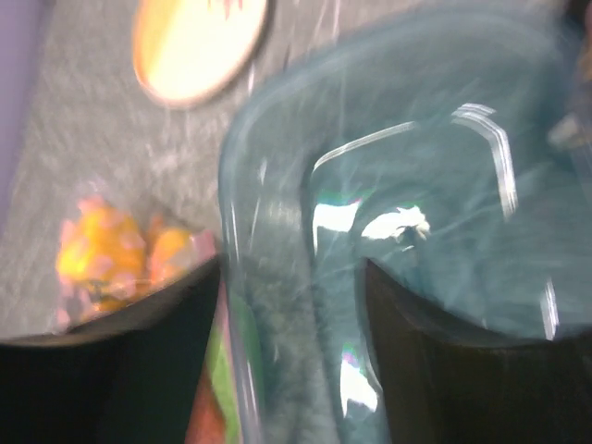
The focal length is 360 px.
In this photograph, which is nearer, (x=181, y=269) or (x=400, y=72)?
(x=400, y=72)

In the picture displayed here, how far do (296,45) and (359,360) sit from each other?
1.026 ft

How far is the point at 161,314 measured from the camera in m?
0.086

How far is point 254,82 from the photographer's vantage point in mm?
395

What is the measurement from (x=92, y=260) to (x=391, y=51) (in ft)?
1.119

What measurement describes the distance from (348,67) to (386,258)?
184mm

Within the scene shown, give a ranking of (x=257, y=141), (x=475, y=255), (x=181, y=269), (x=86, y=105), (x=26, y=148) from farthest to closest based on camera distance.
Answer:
(x=26, y=148)
(x=86, y=105)
(x=257, y=141)
(x=181, y=269)
(x=475, y=255)

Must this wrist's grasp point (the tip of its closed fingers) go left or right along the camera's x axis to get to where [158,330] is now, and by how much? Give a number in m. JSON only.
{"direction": "left", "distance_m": 0.027}

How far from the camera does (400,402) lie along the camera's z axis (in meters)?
0.078

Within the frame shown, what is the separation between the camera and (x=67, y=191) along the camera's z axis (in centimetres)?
53.5

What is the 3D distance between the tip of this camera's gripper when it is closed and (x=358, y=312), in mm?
182

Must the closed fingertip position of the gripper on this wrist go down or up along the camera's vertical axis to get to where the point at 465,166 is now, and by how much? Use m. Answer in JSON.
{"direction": "up", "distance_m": 0.061}

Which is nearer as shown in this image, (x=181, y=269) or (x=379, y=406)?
(x=379, y=406)

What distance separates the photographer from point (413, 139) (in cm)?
30.9

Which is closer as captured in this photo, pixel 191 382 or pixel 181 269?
pixel 191 382

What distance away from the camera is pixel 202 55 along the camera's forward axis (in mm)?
427

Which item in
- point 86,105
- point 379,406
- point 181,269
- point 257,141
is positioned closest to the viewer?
point 379,406

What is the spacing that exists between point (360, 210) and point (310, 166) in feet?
0.221

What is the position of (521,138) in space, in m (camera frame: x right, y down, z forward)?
(0.164, -0.062, 0.271)

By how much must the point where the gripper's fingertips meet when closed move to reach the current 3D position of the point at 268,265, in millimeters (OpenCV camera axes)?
(-29, 26, 211)

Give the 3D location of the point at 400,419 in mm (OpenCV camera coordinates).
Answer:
(22, 44, 80)

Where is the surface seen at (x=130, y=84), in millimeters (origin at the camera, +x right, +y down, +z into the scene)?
(-236, -186, 494)

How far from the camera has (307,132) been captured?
1.171ft

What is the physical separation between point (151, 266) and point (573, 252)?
0.357 metres

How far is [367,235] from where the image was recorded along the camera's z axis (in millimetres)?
317

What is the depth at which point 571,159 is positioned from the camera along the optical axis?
0.254 meters

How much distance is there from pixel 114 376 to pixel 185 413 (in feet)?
0.144
